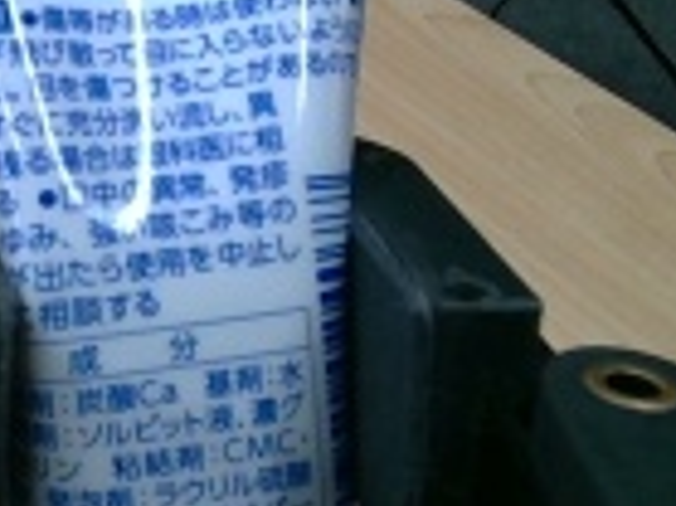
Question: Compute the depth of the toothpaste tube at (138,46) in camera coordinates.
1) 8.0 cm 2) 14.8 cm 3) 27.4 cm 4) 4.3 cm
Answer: 1) 8.0 cm

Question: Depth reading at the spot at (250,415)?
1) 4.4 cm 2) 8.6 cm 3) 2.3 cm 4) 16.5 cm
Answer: 2) 8.6 cm

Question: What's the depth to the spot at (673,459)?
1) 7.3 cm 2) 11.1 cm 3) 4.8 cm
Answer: 1) 7.3 cm

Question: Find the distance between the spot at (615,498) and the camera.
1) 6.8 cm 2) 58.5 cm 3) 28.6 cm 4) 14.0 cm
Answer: 1) 6.8 cm

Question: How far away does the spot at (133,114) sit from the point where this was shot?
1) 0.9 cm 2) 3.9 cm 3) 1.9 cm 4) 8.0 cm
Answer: 4) 8.0 cm

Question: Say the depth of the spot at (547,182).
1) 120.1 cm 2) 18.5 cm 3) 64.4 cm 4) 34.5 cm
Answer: 4) 34.5 cm

